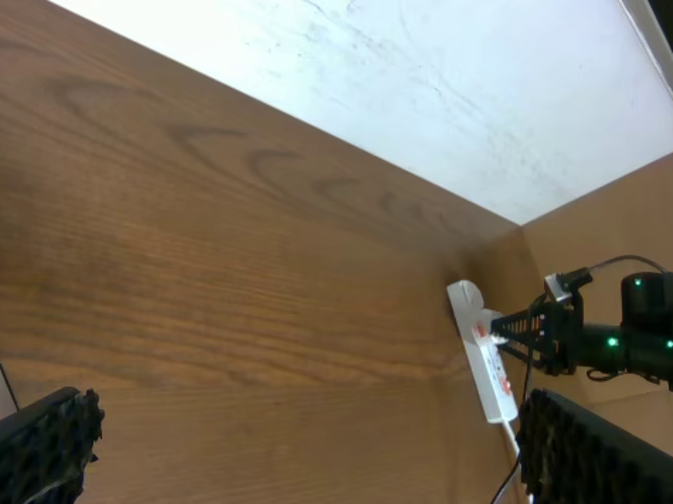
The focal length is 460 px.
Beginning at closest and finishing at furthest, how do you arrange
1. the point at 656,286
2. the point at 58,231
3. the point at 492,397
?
the point at 58,231, the point at 656,286, the point at 492,397

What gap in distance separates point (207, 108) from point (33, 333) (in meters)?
0.306

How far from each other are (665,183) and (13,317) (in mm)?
1104

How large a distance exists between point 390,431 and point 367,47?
0.437 meters

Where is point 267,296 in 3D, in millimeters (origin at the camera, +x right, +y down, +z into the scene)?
(-69, 44, 451)

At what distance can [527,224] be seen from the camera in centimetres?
112.3

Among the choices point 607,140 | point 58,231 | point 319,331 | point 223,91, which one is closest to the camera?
point 58,231

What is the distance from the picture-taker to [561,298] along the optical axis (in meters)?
0.627

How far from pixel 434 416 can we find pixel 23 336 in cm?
45.2

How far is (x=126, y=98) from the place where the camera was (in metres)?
0.425

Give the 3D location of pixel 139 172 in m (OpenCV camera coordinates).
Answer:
(-0.177, -0.072, 0.401)

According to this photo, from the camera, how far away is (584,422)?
82 millimetres

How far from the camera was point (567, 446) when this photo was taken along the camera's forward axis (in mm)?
86

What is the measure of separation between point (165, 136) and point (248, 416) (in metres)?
0.274

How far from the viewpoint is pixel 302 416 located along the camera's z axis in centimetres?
42.2

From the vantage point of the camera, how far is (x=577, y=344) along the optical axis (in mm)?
587

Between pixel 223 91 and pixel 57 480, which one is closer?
pixel 57 480

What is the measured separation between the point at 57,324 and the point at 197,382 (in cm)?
11.3

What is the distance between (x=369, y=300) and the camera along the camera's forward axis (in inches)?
22.41

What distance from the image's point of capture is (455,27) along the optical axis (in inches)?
21.61

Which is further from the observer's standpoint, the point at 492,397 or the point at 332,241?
the point at 492,397

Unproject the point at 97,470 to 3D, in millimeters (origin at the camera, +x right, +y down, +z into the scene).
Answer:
(-154, 140, 284)
